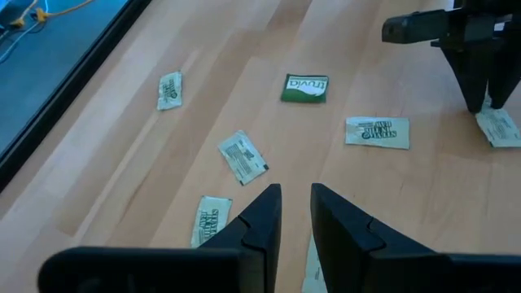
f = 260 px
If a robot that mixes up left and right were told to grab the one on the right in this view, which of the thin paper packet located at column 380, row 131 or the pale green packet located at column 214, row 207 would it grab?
the pale green packet
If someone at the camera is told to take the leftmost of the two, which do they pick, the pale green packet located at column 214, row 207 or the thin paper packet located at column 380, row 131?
the pale green packet
